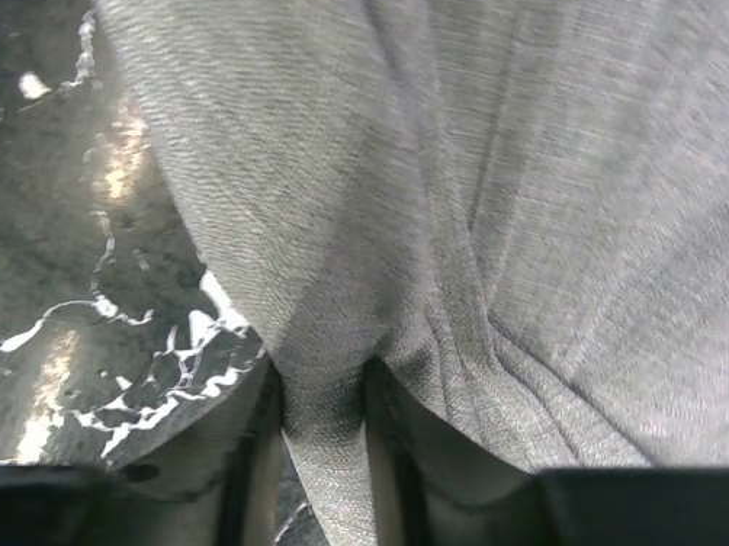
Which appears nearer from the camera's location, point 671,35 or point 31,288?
point 671,35

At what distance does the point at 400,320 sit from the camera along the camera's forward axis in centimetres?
13.0

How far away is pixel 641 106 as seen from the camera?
0.400ft

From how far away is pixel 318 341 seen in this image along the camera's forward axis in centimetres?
12.6

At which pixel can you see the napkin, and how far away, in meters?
(514,161), 0.127 meters

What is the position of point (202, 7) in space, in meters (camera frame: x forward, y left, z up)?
(0.104, 0.030, 0.048)

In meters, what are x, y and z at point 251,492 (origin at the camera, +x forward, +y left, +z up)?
(0.079, 0.016, -0.031)

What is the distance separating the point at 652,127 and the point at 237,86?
0.283 feet

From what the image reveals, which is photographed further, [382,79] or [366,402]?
[366,402]

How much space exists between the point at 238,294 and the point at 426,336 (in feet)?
0.15

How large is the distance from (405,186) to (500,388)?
0.06 m

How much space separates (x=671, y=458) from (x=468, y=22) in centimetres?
12.6

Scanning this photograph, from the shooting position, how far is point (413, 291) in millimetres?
130

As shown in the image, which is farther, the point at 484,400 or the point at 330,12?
the point at 484,400

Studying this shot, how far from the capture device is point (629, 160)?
127mm

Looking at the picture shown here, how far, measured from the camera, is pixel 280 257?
0.393ft

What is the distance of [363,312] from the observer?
12.6cm

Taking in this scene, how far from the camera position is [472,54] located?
0.12 m
